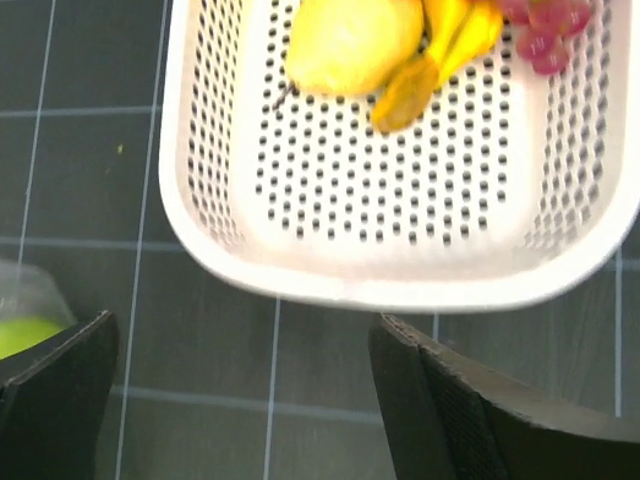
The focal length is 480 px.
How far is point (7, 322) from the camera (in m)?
0.31
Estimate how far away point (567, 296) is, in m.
0.29
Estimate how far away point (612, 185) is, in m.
0.22
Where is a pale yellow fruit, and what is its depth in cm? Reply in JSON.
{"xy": [359, 25], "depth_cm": 27.1}
